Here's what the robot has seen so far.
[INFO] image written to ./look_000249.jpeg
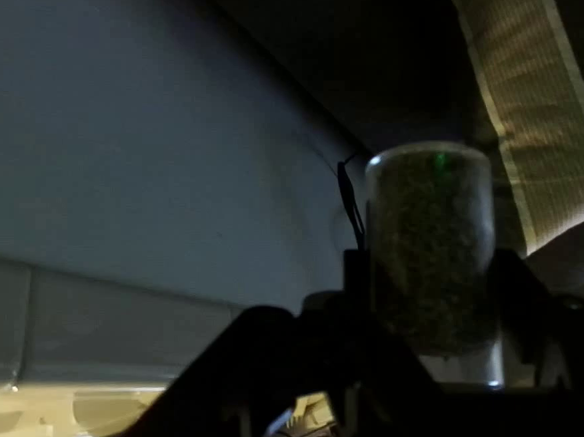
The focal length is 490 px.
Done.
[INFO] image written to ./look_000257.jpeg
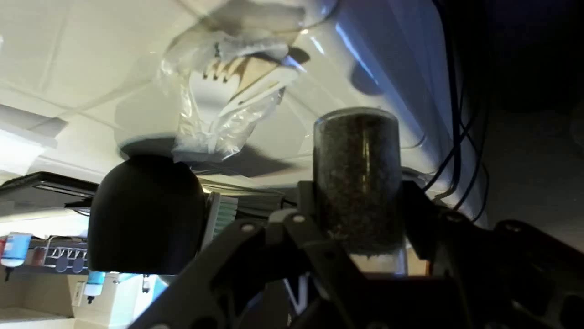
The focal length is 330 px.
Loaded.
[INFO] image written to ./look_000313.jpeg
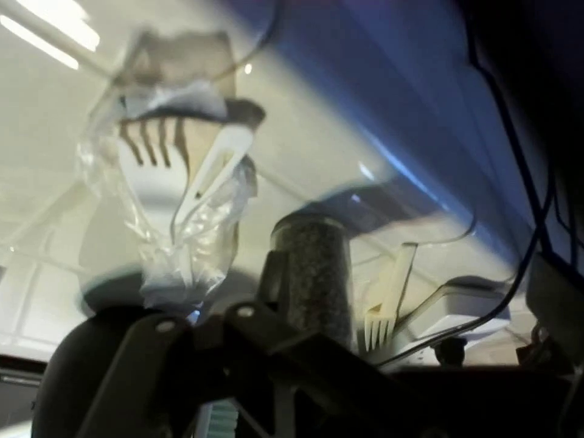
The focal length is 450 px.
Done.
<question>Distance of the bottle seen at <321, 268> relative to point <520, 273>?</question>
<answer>around 0.149m</answer>
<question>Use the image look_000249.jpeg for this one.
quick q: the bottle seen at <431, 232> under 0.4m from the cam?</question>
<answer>yes</answer>
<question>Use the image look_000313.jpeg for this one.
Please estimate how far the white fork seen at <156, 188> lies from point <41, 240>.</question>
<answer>around 0.090m</answer>
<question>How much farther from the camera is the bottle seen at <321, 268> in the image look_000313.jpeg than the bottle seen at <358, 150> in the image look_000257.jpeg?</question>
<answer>0.062m</answer>
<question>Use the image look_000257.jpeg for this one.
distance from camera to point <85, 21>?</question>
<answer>around 0.139m</answer>
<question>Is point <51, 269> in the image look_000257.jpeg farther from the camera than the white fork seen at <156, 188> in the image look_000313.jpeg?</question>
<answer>yes</answer>
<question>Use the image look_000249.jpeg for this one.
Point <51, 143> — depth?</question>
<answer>around 0.325m</answer>
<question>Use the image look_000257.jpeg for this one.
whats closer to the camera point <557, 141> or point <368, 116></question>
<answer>point <368, 116></answer>
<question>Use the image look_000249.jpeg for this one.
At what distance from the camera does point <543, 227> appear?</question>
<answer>around 0.479m</answer>
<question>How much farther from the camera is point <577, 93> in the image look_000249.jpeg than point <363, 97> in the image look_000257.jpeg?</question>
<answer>0.248m</answer>
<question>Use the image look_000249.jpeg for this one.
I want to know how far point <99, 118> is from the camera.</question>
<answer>around 0.369m</answer>
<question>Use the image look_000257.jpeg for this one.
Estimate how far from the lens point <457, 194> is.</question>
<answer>around 0.399m</answer>
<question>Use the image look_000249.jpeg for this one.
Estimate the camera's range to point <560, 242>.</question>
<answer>around 0.730m</answer>
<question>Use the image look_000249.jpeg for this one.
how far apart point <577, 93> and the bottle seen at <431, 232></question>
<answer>around 0.399m</answer>
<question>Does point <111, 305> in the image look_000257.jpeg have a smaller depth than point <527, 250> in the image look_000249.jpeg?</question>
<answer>no</answer>
